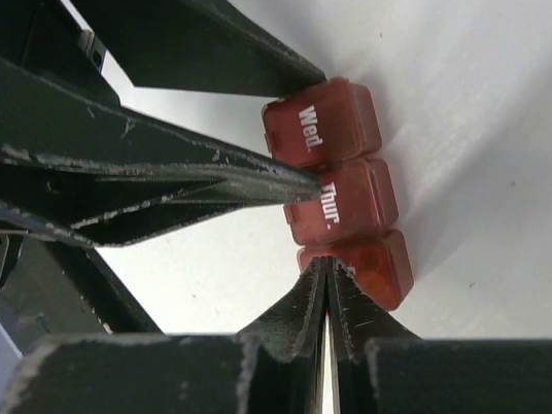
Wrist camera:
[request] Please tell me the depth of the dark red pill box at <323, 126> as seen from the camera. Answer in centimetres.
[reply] around 14.3 centimetres
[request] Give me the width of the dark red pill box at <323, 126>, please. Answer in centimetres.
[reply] around 2.8 centimetres
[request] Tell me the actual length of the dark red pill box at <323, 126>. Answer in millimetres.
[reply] around 42 millimetres
